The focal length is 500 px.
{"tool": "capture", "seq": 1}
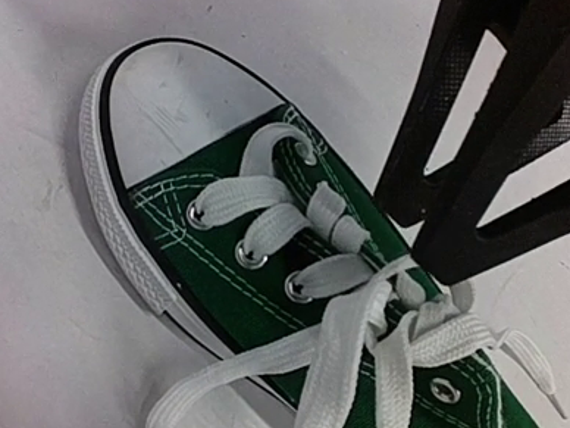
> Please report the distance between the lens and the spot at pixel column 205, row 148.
Approximately 155 mm.
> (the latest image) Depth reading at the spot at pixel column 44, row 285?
The depth is 161 mm.
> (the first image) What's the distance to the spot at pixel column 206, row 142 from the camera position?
Roughly 157 mm.
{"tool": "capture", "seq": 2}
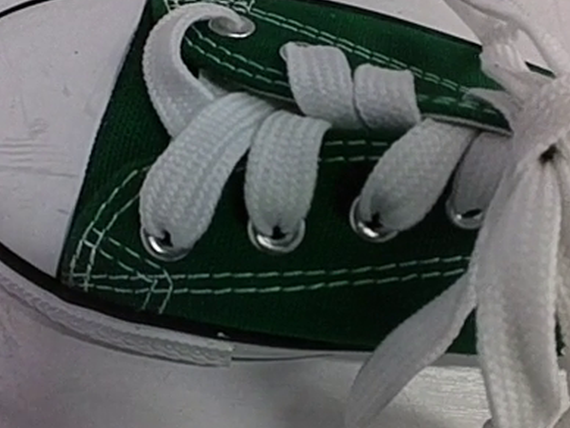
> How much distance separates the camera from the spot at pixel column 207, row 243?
83 mm, roughly.
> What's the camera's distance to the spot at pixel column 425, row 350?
Looks like 72 mm.
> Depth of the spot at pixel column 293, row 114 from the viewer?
It's about 86 mm away.
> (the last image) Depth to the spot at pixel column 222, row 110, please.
Around 83 mm.
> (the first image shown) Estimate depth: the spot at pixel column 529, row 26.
85 mm from the camera.
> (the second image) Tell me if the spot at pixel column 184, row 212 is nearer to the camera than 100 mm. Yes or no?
yes
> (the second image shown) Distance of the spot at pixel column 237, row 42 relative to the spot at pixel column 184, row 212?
approx 39 mm
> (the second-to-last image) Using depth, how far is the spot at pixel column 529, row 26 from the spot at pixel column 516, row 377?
178 mm
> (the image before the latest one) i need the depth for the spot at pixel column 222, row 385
167 mm or so.
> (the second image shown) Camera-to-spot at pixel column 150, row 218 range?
Looks like 79 mm.
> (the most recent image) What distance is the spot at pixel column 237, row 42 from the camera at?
95 mm from the camera.
